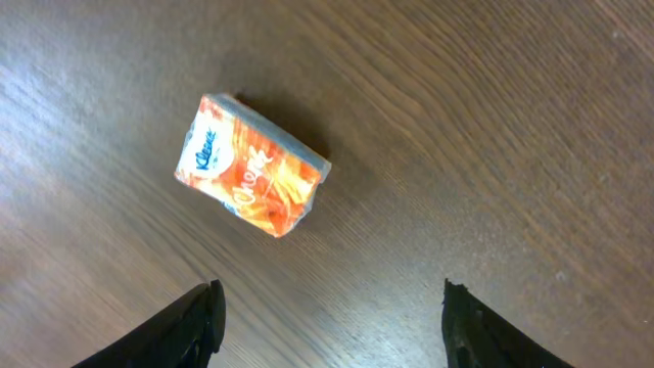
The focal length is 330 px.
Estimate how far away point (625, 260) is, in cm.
18.7
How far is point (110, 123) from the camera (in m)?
0.208
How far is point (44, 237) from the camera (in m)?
0.235
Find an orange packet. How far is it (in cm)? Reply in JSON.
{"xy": [246, 164], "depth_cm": 17.4}
